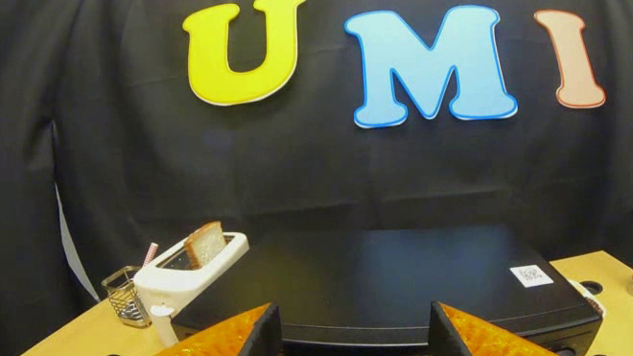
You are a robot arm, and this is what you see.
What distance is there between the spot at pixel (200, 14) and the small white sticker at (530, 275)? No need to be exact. As the crow flies, the spot at pixel (200, 14) to the small white sticker at (530, 275) is 866 millimeters.
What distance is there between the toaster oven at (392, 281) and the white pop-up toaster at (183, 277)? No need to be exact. As the crow flies, the toaster oven at (392, 281) to the white pop-up toaster at (183, 277) is 246 millimeters.
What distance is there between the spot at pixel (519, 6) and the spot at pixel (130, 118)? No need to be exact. As the crow flies, the spot at pixel (519, 6) to the spot at pixel (130, 118) is 1013 millimeters.
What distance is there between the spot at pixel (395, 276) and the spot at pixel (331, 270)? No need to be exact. As the crow flies, the spot at pixel (395, 276) to the spot at pixel (331, 270) is 62 millimeters.
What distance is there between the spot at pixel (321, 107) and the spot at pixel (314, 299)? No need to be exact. As the crow flies, the spot at pixel (321, 107) to the spot at pixel (314, 299) is 487 millimeters.
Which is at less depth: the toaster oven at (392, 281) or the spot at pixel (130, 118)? Of the toaster oven at (392, 281) and the spot at pixel (130, 118), the lower depth value goes to the toaster oven at (392, 281).
